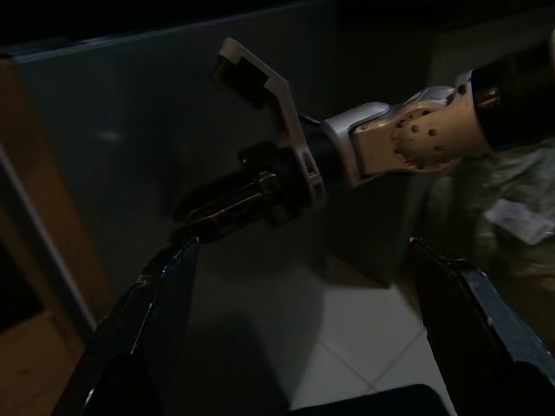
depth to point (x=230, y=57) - 23.7 centimeters
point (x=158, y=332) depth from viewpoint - 7.4 centimeters
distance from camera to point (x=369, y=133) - 28.2 centimeters
